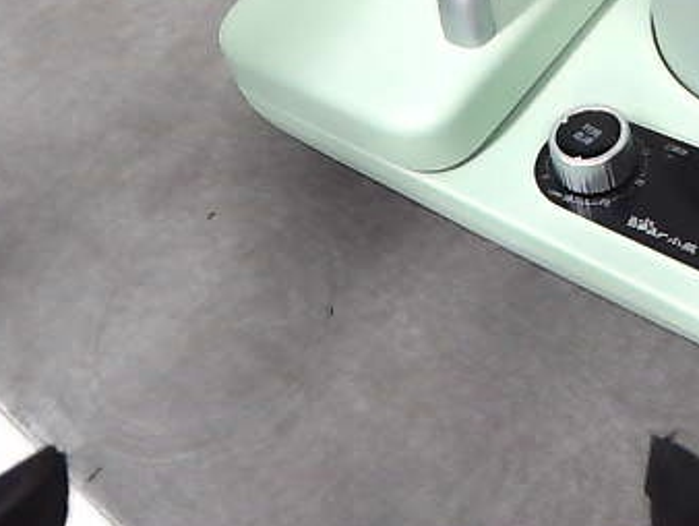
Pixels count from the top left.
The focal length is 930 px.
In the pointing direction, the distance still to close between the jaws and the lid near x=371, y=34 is 35.1 centimeters.
